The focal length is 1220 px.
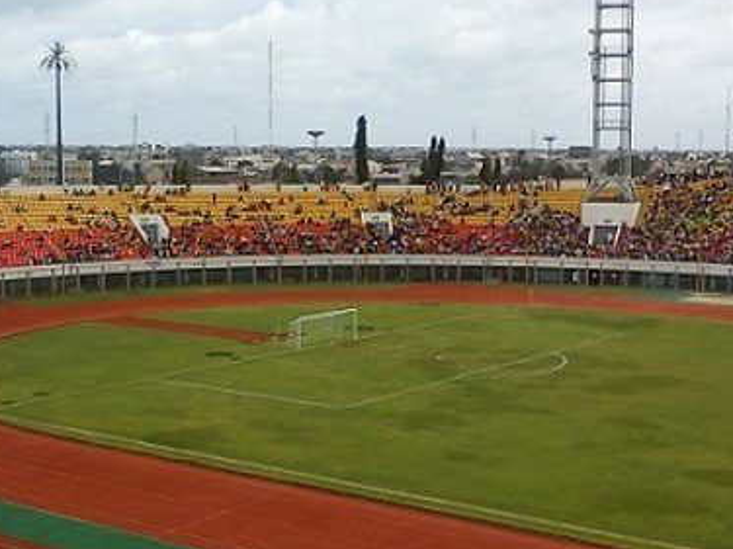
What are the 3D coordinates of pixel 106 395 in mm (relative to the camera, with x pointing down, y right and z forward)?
(3911, -8400, 39530)

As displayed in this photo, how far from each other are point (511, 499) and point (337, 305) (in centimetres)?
3341

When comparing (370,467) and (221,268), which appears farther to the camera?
(221,268)

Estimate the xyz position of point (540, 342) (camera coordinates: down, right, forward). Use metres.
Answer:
(2.81, 7.16, 50.58)

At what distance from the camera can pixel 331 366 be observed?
147 ft

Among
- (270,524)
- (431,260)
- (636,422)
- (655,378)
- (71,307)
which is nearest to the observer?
(270,524)

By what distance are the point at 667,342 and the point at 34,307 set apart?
3003 centimetres

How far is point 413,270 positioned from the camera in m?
72.8

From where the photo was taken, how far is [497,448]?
109 ft

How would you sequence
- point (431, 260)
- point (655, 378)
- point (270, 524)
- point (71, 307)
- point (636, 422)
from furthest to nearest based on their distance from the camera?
1. point (431, 260)
2. point (71, 307)
3. point (655, 378)
4. point (636, 422)
5. point (270, 524)

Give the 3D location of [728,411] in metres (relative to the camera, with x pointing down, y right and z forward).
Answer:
(4.18, 11.07, 37.80)

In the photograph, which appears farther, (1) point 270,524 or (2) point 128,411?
(2) point 128,411

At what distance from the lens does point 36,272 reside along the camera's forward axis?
6427cm

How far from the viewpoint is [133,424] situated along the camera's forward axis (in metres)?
35.4

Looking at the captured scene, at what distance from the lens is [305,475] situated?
30321 mm

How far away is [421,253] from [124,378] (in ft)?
112

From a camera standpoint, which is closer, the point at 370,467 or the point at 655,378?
the point at 370,467

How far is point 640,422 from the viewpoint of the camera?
1420 inches

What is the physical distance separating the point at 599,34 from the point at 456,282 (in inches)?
714

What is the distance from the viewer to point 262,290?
221 ft

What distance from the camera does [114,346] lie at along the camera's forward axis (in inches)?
1929

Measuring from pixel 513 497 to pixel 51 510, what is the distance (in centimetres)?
1053

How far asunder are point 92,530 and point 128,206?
5417 cm
